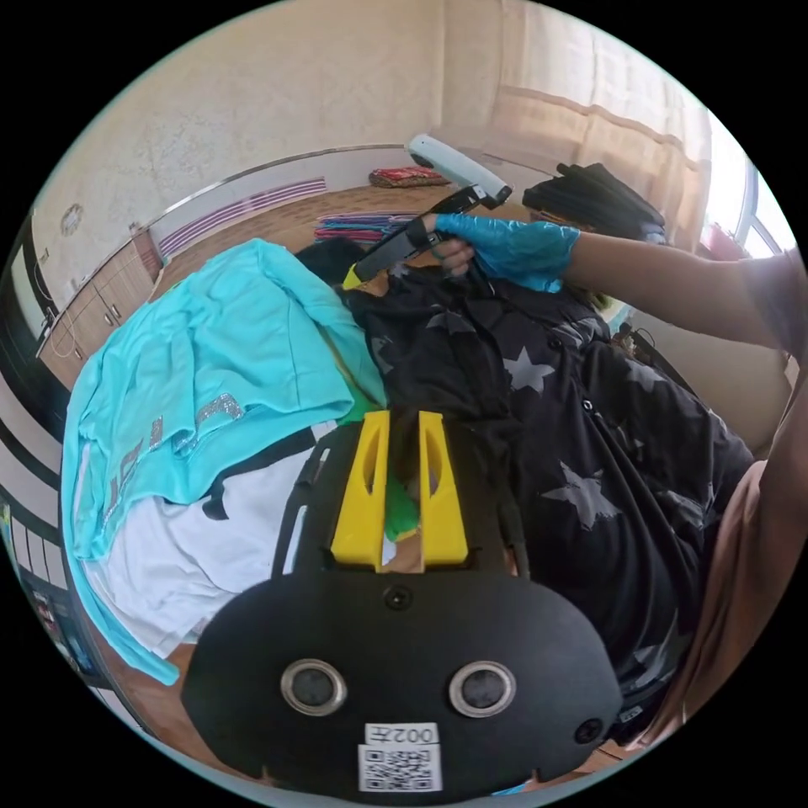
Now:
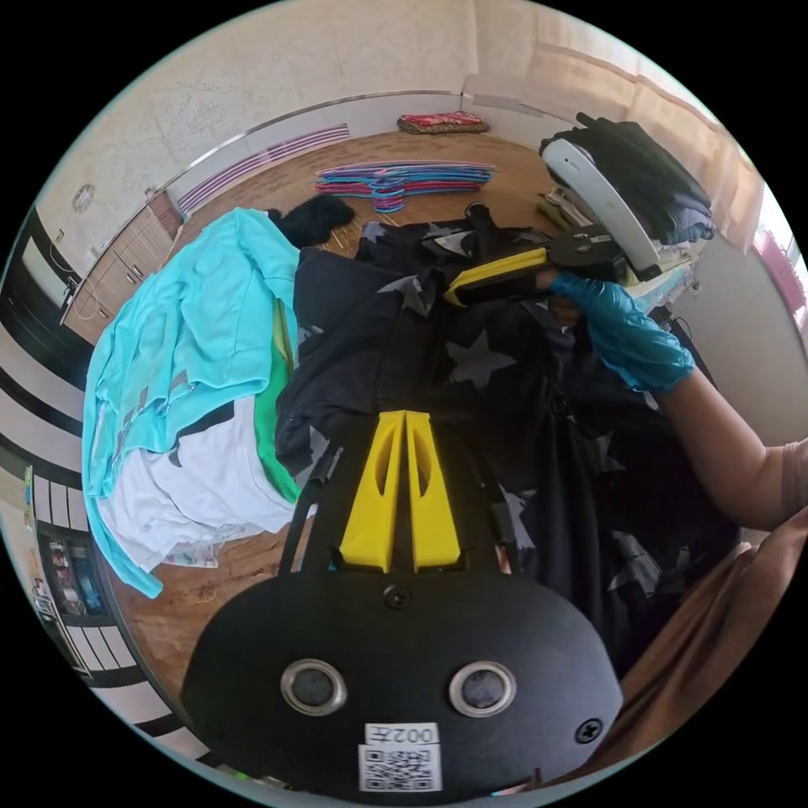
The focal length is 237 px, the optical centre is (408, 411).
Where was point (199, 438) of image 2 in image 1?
[258, 477]
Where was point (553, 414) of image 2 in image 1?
[588, 412]
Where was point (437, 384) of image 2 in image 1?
[504, 398]
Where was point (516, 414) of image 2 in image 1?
[567, 415]
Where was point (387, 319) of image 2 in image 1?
[449, 345]
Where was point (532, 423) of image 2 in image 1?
[580, 420]
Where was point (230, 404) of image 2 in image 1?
[305, 431]
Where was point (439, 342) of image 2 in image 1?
[494, 364]
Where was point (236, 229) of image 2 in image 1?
[258, 257]
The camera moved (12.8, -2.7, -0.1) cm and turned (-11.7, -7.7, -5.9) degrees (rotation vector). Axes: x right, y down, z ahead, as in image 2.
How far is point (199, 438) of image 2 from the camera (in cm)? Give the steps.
In image 1: (258, 477)
Lens distortion: too large to triangulate
Estimated depth ≈ 20.4 cm
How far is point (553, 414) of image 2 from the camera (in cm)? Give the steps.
In image 1: (588, 412)
Lens distortion: too large to triangulate
Estimated depth ≈ 24.2 cm
